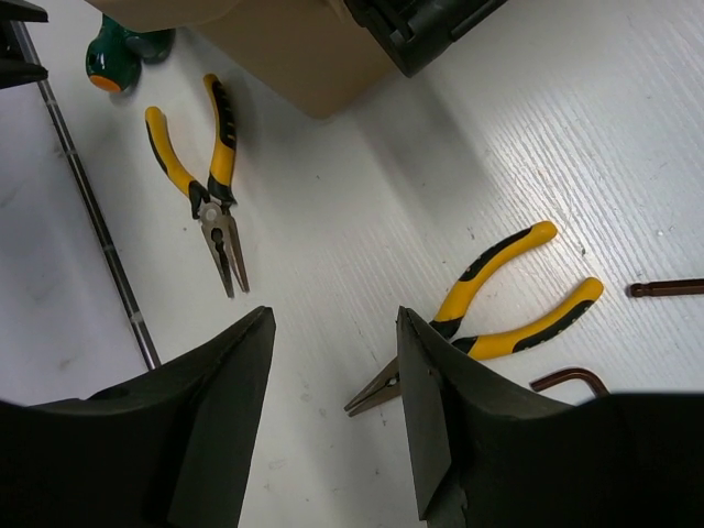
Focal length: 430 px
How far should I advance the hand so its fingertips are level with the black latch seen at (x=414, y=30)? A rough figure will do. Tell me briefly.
Around 5 cm forward.
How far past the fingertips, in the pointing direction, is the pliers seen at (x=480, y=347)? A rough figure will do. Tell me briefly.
4 cm ahead.
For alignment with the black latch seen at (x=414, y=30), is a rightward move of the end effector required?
Yep
